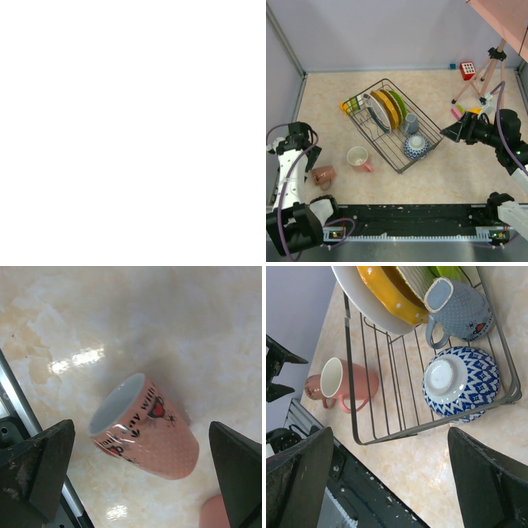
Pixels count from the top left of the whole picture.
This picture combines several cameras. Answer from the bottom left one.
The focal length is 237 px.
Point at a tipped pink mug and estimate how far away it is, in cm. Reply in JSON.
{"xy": [144, 429], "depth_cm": 17.2}
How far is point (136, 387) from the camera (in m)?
0.184
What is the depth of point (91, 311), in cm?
20.5
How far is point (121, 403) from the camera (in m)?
0.180
